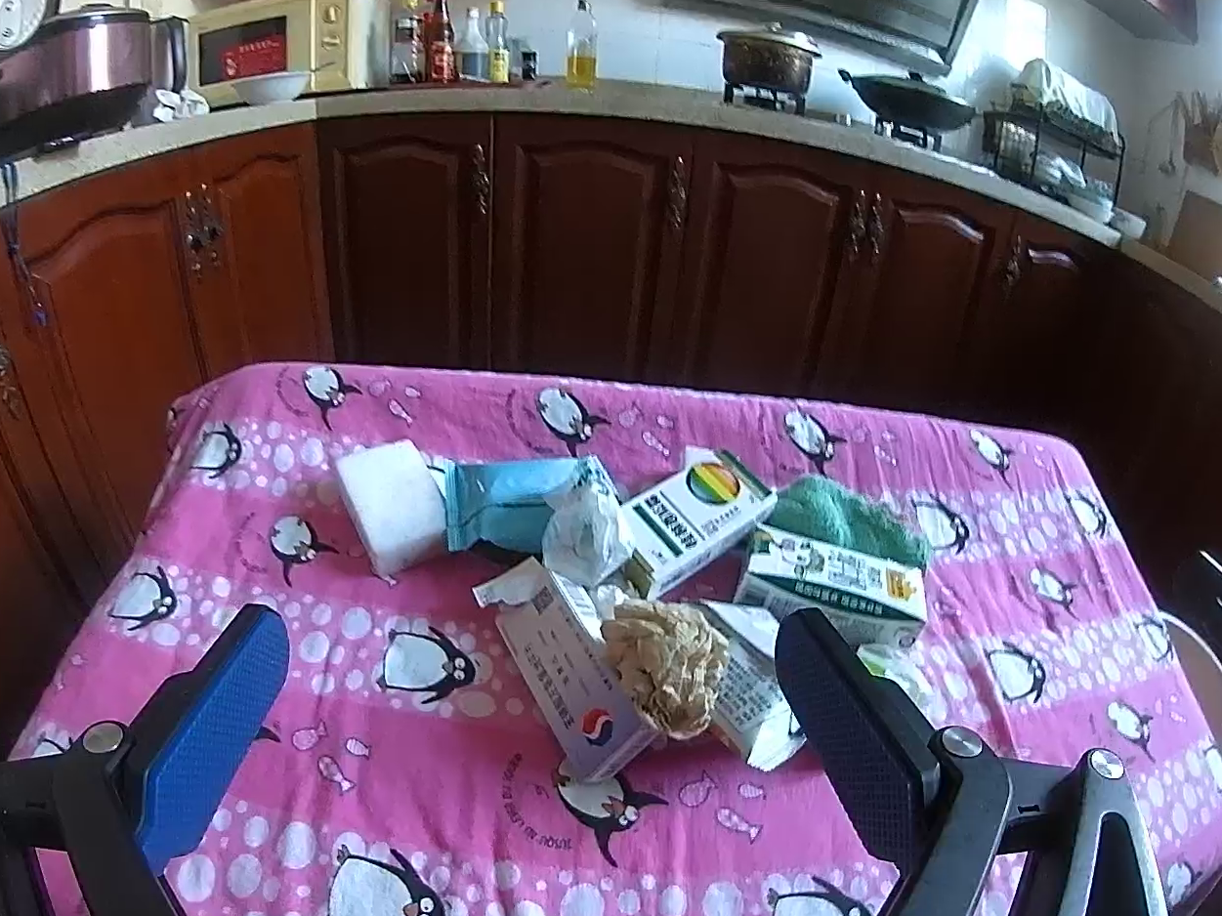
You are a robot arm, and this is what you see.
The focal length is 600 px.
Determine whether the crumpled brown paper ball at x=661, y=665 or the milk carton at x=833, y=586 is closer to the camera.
the crumpled brown paper ball
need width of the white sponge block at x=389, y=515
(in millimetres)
around 60 millimetres
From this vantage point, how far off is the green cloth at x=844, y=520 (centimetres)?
around 35.1 centimetres
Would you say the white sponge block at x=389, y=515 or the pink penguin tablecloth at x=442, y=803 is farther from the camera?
the white sponge block
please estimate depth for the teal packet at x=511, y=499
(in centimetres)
around 36.3 centimetres
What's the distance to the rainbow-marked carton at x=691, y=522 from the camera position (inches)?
around 13.4 inches
